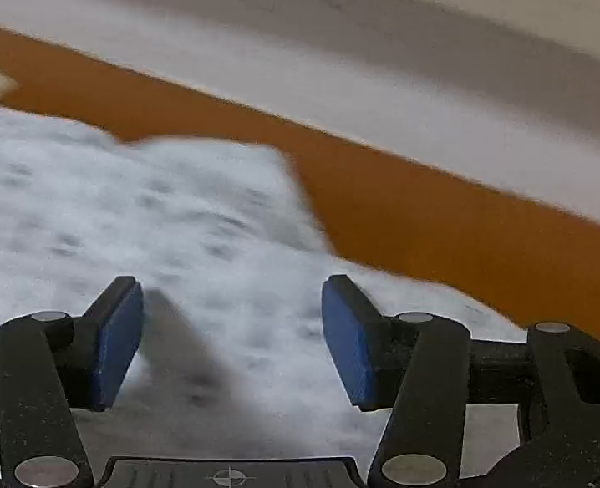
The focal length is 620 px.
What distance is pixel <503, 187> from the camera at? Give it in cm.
26.0 centimeters.
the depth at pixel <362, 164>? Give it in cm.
24.1 centimeters.
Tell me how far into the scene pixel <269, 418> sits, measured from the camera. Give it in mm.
127 millimeters.
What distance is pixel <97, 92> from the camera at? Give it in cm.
24.9 centimeters.
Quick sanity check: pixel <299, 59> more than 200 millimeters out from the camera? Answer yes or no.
Yes.
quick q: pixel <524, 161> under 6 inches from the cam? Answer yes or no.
No.
